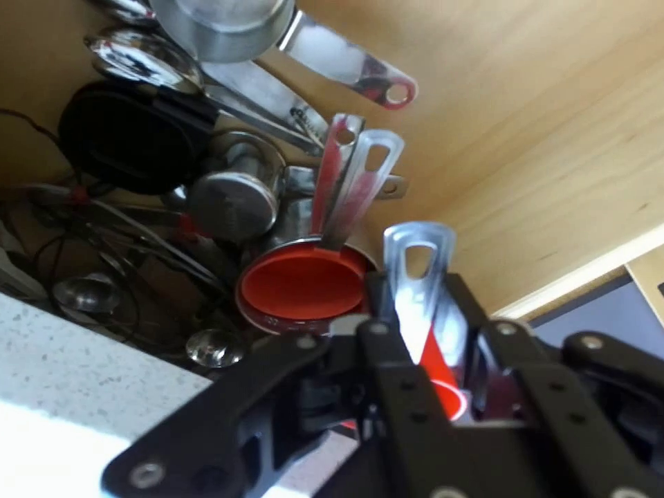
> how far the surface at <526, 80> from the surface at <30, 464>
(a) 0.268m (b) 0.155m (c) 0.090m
(a)
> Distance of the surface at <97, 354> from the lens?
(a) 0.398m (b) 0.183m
(b)
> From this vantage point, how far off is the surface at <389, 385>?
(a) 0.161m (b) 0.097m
(b)
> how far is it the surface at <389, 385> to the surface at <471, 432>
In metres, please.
0.017m
